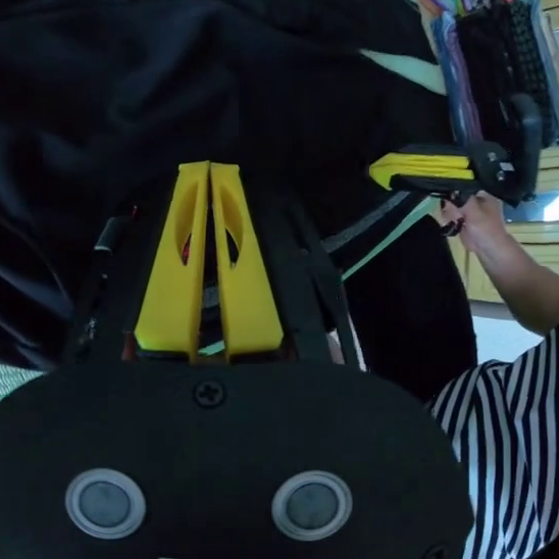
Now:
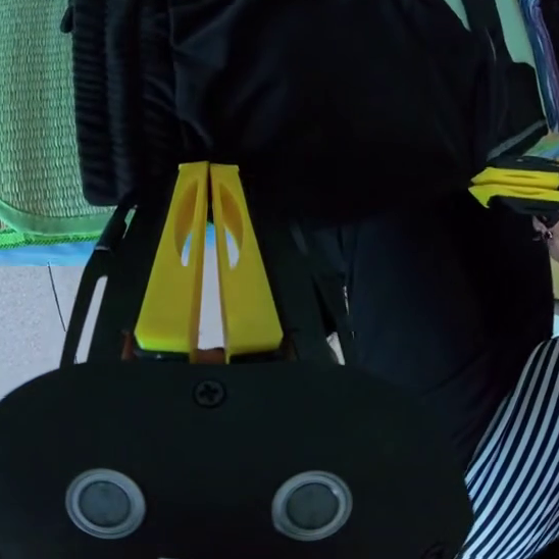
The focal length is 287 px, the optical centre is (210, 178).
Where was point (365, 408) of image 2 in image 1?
on the gripper
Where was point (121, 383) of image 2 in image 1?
on the gripper
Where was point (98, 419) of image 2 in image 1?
on the gripper
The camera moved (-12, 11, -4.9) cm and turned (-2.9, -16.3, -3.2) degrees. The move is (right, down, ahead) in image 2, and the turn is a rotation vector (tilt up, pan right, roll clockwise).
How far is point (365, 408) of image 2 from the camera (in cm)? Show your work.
Match in image 1: it moves with the camera, so can't triangulate
Estimated depth ≈ 4.1 cm
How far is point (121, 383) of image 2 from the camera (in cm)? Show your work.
Match in image 1: it moves with the camera, so can't triangulate
Estimated depth ≈ 4.8 cm
